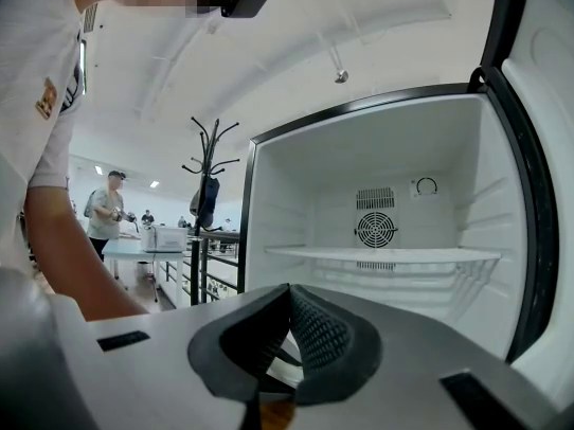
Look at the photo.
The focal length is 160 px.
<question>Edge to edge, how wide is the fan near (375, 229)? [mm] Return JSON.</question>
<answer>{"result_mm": 91}</answer>
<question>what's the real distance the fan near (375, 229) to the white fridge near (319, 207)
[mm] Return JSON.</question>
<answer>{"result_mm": 171}</answer>
